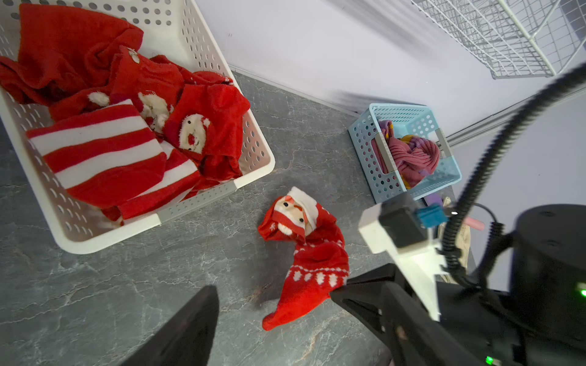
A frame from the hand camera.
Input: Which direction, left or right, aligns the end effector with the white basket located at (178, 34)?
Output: Left
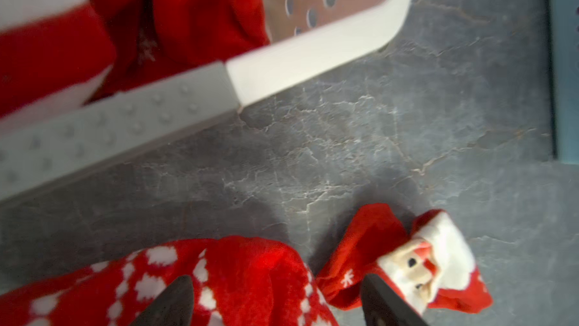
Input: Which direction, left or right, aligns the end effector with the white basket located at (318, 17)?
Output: Right
